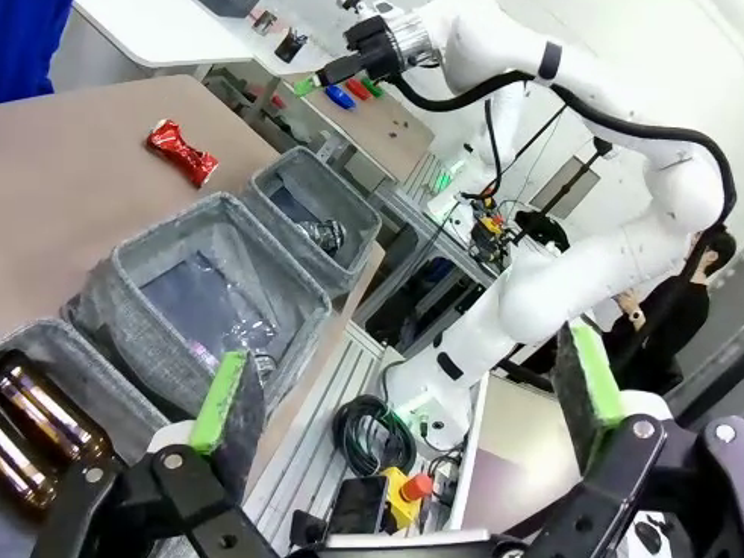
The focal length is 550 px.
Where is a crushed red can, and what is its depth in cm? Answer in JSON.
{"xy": [165, 140], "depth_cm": 86.8}
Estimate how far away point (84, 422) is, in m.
0.42
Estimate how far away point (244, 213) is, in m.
0.74
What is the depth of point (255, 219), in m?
0.82
